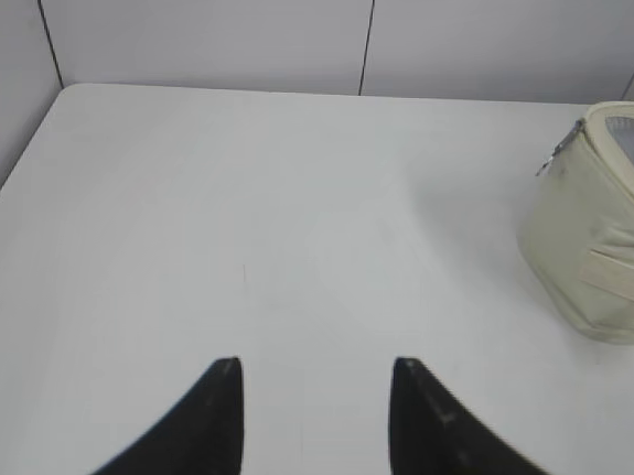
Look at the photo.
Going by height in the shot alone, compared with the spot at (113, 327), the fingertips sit lower.
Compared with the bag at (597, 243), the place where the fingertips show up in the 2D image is lower.
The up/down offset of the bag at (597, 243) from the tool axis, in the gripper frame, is 4.4cm down.
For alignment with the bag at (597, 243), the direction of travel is right.
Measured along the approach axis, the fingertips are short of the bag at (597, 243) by 22.4cm.
